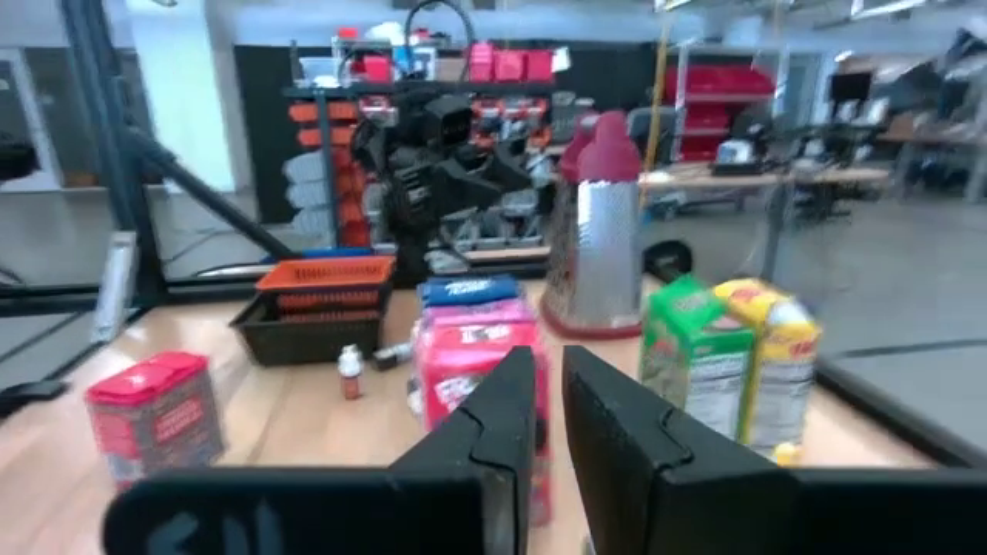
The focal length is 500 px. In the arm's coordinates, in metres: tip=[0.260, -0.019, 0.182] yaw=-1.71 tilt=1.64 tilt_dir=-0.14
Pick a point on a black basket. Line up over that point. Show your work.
Black basket: pixel (299, 336)
Where the gripper would land: below the image
Offset right in the image ≈ -0.212 m
Offset up in the image ≈ 0.363 m
Image right, in the arm's axes = (cos(yaw), sin(yaw)) = (cos(-1.71), sin(-1.71)) = (-0.139, -0.990)
Image up, in the arm's axes = (-sin(yaw), cos(yaw)) = (0.990, -0.139)
Move = offset right × image right + offset up × image up = -0.212 × (-0.139, -0.990) + 0.363 × (0.990, -0.139) = (0.389, 0.159) m
New position = tip + move = (0.260, -0.019) + (0.389, 0.159) = (0.649, 0.140) m
Distance to move = √(0.389² + 0.159²) = 0.420 m
Lined up before the move (within 0.02 m)? 0.420 ≥ 0.02, so no
